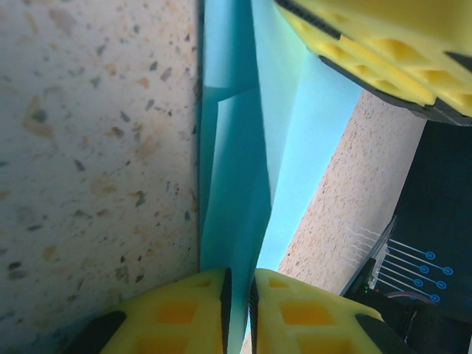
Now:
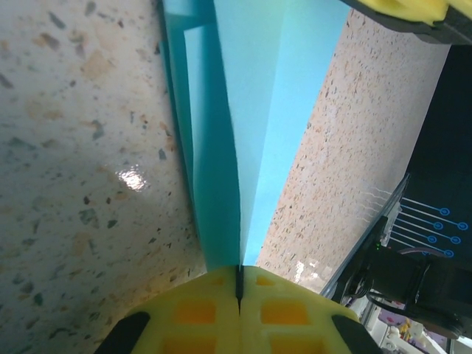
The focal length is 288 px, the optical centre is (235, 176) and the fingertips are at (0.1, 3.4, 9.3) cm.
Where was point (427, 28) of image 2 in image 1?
[419, 108]
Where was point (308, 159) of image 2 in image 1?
[307, 211]
